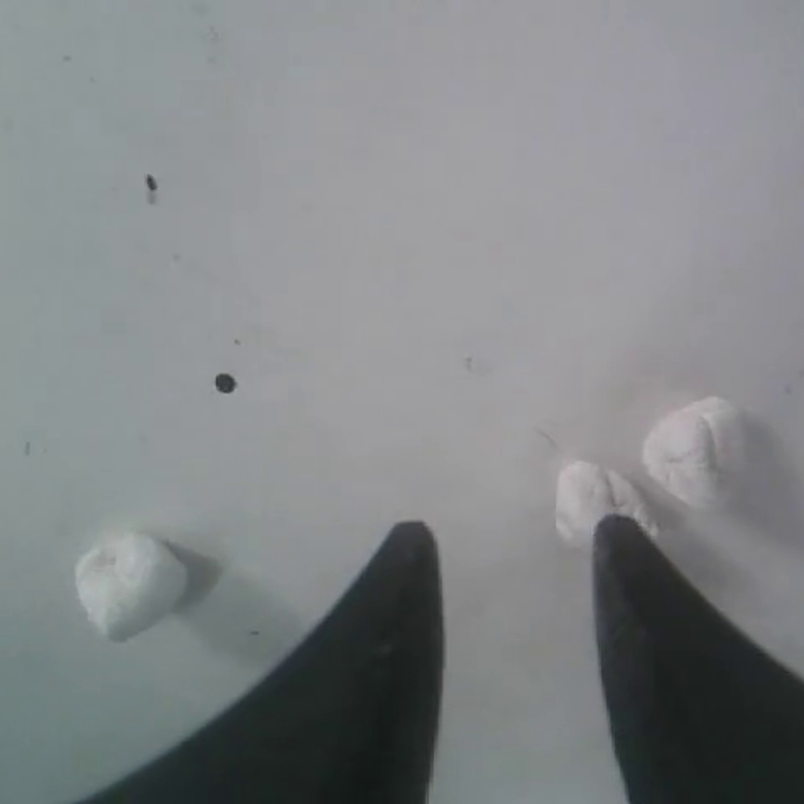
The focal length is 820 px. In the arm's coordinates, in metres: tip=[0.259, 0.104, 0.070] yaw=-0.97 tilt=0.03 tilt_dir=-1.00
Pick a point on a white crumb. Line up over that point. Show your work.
White crumb: pixel (590, 498)
Where the gripper would land: (495, 420)
Offset right in the image ≈ 0.021 m
Offset up in the image ≈ -0.018 m
Image right, in the arm's axes = (cos(yaw), sin(yaw)) = (cos(-0.97), sin(-0.97)) = (0.565, -0.825)
Image up, in the arm's axes = (-sin(yaw), cos(yaw)) = (0.825, 0.565)
Move = offset right × image right + offset up × image up = 0.021 × (0.565, -0.825) + (-0.018) × (0.825, 0.565) = (-0.003, -0.027) m
Target = tip + move = (0.259, 0.104) + (-0.003, -0.027) = (0.256, 0.077) m
Distance to move = √((-0.003)² + (-0.027)²) = 0.027 m
Already lined up (within 0.02 m)? 0.027 ≥ 0.02, so no
